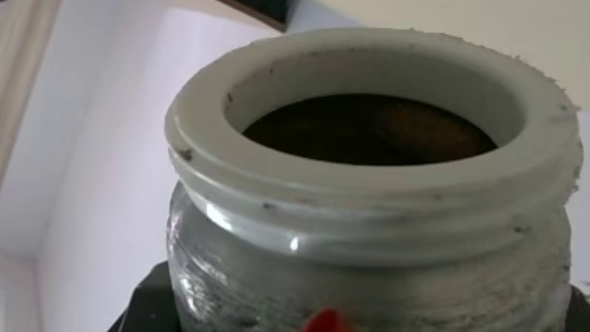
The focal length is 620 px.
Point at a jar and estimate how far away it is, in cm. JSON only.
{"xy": [441, 259], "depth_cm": 5.5}
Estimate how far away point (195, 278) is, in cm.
6.3
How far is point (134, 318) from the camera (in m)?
0.072
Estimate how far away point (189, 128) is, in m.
0.062
